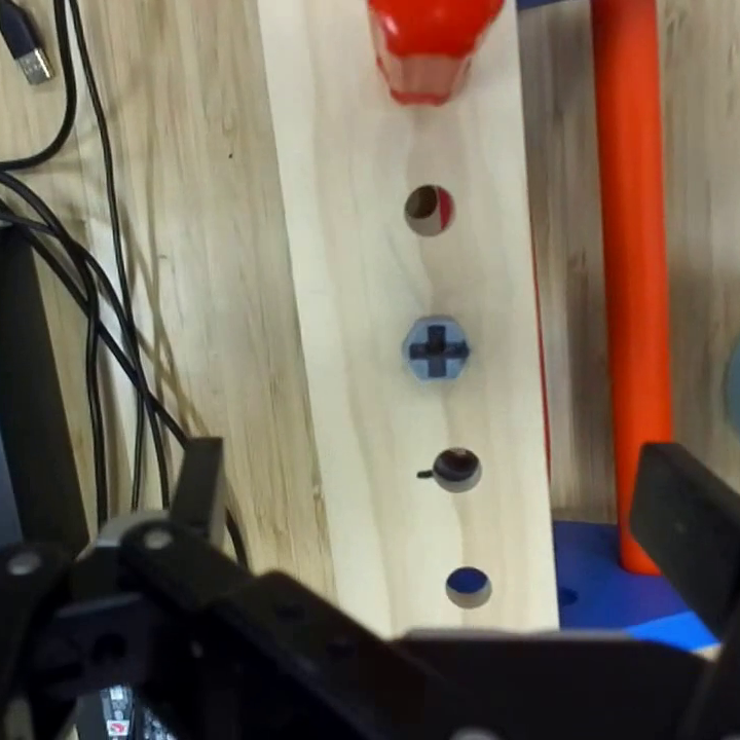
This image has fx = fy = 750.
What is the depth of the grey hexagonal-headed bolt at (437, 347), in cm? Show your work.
Actual size ≈ 1.9 cm
Endpoints: (402, 347), (469, 347)
Size in the image = 469 − 402 = 67 px
Distance = focal length × actual size / size in the image = 750 × 1.9 / 67 = 21.3 cm
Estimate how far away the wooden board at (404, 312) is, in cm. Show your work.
Actual size ≈ 6.8 cm
Endpoints: (300, 320), (534, 304)
Size in the image = √((534 − 300)² + (320 − 304)²) = 235 px
Distance = focal length × actual size / size in the image = 750 × 6.8 / 235 = 21.7 cm
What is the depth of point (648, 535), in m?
0.154
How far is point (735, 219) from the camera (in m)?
0.311
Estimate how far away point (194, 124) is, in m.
0.341
